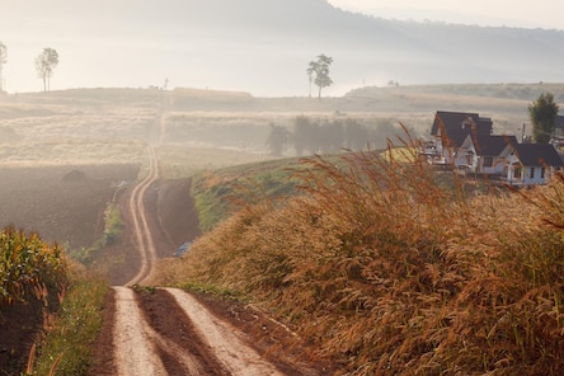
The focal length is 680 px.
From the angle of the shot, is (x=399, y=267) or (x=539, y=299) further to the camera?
(x=399, y=267)

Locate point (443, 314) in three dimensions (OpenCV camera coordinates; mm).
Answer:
(2196, 1712, 9359)

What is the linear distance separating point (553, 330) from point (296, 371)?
413 cm

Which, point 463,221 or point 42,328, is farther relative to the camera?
point 42,328

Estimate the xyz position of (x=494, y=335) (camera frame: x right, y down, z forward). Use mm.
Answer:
(2674, 1857, 8688)

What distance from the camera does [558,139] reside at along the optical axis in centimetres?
7826

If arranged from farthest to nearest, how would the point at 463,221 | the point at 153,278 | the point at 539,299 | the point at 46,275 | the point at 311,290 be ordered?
1. the point at 153,278
2. the point at 46,275
3. the point at 311,290
4. the point at 463,221
5. the point at 539,299

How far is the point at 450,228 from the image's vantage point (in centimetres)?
1127

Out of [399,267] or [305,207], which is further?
[305,207]

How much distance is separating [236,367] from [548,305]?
15.9 ft

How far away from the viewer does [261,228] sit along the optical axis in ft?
63.0

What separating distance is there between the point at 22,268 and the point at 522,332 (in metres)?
12.3

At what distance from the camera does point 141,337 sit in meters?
12.8

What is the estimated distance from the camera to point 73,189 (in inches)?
2900

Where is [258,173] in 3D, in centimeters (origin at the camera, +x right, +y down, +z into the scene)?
(-256, -160, 7417)

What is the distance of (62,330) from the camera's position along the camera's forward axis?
12.9 meters

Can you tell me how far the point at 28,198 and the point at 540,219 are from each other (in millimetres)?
65858

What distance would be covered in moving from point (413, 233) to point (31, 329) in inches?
298

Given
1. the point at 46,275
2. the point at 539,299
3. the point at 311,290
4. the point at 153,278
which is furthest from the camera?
the point at 153,278

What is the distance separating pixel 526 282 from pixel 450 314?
1.16 meters

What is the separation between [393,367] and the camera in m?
9.81

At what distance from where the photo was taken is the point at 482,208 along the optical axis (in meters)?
11.2

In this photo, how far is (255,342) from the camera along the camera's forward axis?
1242 centimetres
